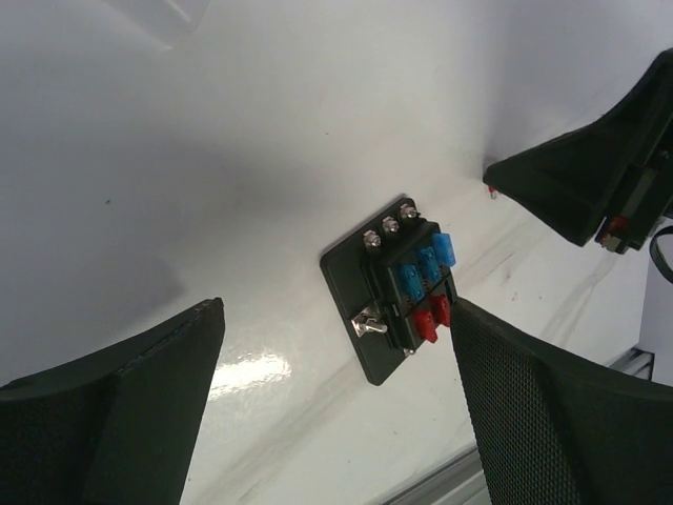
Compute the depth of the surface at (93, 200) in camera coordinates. About 13.6 cm from the camera.
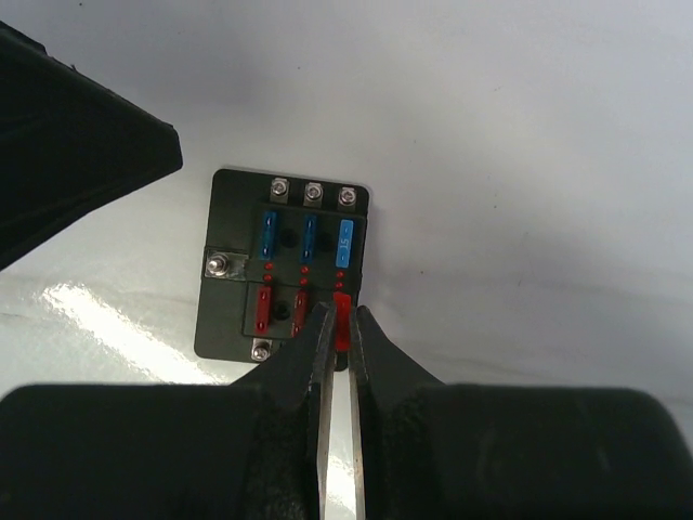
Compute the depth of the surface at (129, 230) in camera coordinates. About 19.2 cm from the camera.
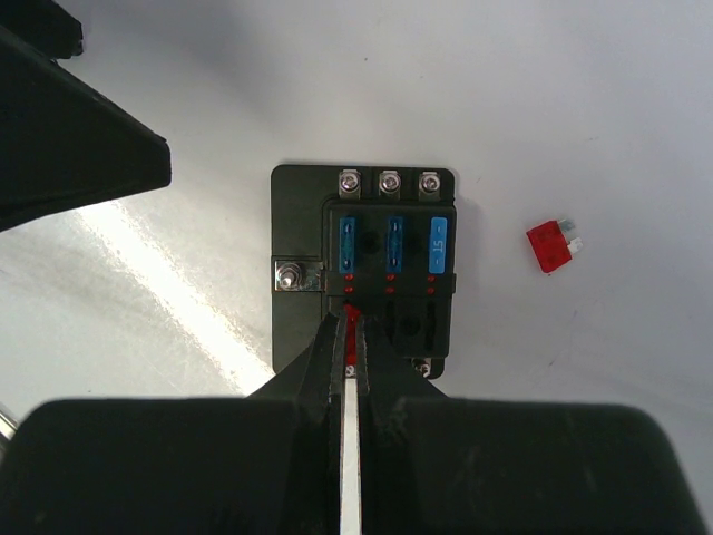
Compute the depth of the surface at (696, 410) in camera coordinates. About 19.1 cm from the camera.
